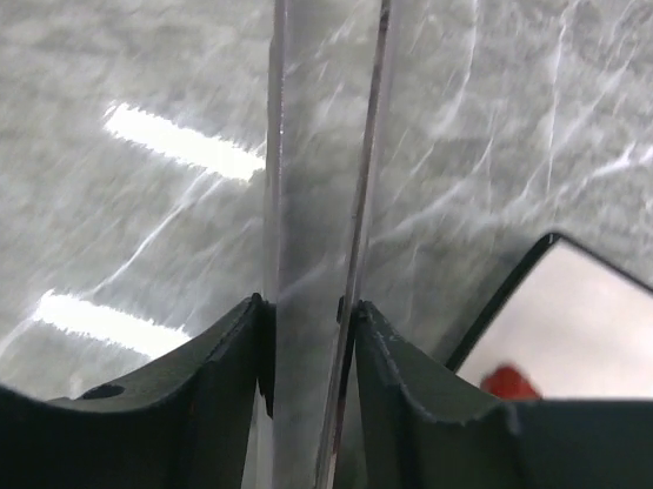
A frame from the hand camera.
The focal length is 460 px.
In this picture, how far from the camera is point (1, 187)?
(A) 49 mm
(B) 29 mm
(C) 144 mm
(D) 84 mm
(C)
Given point (461, 395) and point (246, 289), return the one farther from the camera.
(A) point (246, 289)
(B) point (461, 395)
(A)
i need the depth for point (0, 260)
(A) 146 mm
(B) 253 mm
(A)
Determine the distance from point (102, 12) to point (631, 323).
(A) 140 mm
(B) 198 mm
(C) 280 mm
(B)
I need to know if point (102, 12) is closer than 240 mm to the camera.
(A) Yes
(B) No
(A)
Give me the range from the camera to point (390, 218).
(A) 76 mm
(B) 337 mm
(C) 160 mm
(C)
